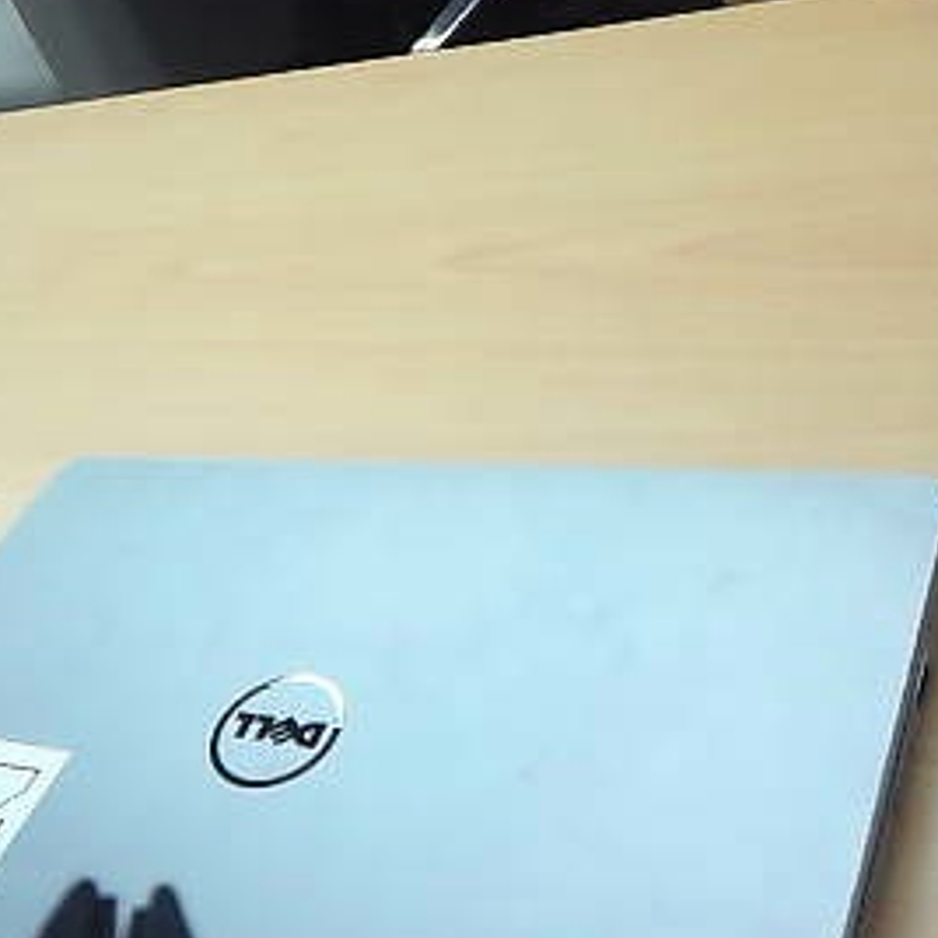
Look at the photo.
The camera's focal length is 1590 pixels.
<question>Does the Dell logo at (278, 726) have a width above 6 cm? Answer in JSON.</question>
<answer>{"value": false}</answer>
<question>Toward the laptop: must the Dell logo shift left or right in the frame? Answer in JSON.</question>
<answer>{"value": "right"}</answer>
